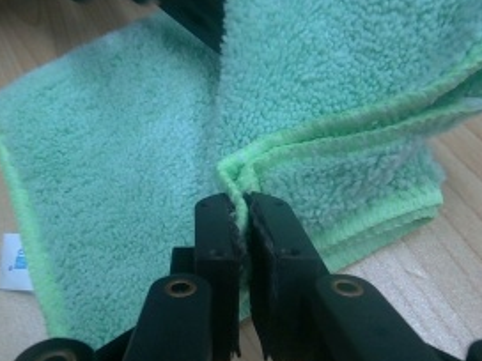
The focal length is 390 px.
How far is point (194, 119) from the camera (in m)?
0.131
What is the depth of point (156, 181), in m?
0.121
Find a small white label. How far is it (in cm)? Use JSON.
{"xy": [13, 280], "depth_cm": 13.8}
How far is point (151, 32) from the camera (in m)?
0.161
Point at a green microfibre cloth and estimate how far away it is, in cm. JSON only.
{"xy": [155, 122], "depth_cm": 13.5}
